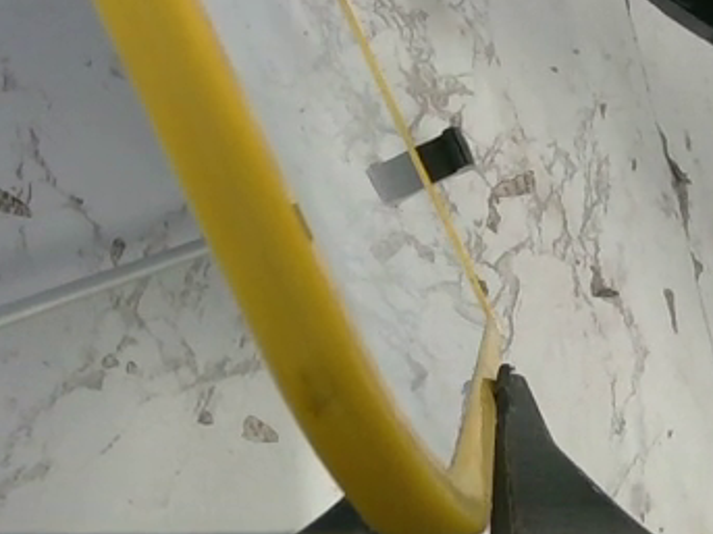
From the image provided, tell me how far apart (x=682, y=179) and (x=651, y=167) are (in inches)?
0.99

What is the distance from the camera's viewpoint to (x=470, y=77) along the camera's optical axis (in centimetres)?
32.4

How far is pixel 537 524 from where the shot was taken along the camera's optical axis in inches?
3.03

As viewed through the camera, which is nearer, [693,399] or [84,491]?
[84,491]

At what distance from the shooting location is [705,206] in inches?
15.73

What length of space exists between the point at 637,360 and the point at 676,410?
31 millimetres

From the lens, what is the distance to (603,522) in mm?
78

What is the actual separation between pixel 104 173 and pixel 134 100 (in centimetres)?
2.5

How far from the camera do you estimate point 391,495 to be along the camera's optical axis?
61 mm

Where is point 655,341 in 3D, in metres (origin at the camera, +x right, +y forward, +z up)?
(0.132, 0.344, -0.033)

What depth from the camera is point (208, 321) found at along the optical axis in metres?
0.23

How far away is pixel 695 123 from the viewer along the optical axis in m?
0.42

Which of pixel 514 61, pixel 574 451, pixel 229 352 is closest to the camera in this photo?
pixel 229 352

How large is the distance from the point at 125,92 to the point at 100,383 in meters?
0.08

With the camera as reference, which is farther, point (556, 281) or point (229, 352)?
point (556, 281)

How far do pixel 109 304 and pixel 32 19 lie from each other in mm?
79

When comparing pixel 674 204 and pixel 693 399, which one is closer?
pixel 693 399

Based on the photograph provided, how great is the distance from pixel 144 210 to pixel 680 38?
0.33 meters

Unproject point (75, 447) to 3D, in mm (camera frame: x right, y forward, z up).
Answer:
(-66, 205, -43)

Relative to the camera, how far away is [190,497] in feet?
0.71

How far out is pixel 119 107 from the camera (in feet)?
0.78

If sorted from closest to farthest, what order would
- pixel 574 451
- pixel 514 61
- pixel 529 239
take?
pixel 574 451, pixel 529 239, pixel 514 61

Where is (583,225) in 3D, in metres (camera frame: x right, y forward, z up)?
(0.096, 0.338, 0.018)
